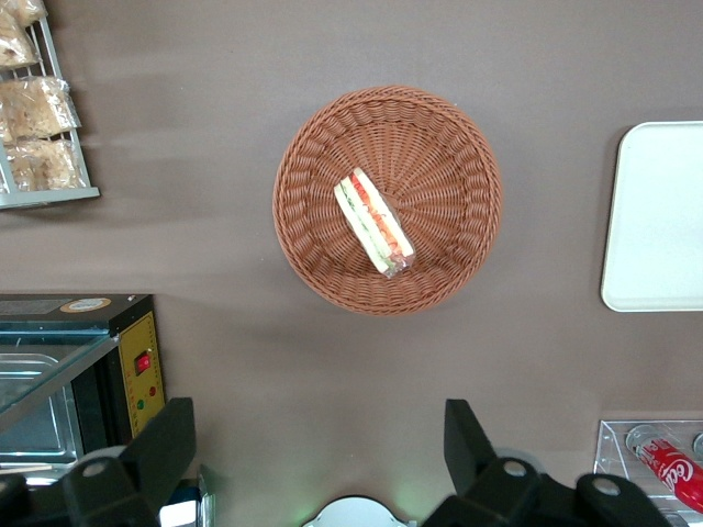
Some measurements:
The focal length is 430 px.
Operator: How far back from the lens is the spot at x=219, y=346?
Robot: 0.660 metres
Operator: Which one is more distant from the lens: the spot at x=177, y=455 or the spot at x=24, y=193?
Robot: the spot at x=24, y=193
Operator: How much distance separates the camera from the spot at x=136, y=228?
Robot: 0.619 metres
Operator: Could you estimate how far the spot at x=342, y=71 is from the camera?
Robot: 0.561 metres
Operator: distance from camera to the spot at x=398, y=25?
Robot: 0.546 metres
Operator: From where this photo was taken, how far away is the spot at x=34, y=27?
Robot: 0.549 metres
